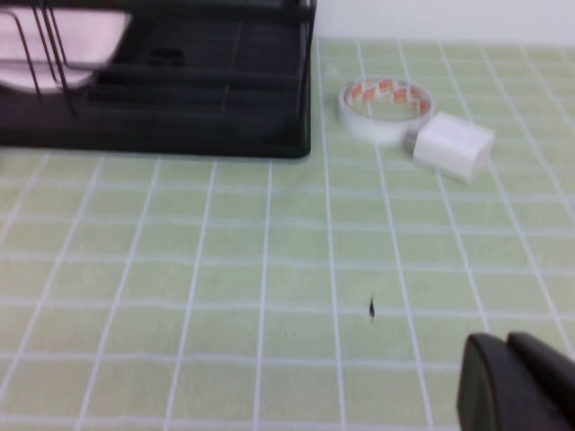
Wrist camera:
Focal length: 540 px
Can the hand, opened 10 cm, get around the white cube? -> Yes
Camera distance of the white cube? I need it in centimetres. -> Approximately 44.9 cm.
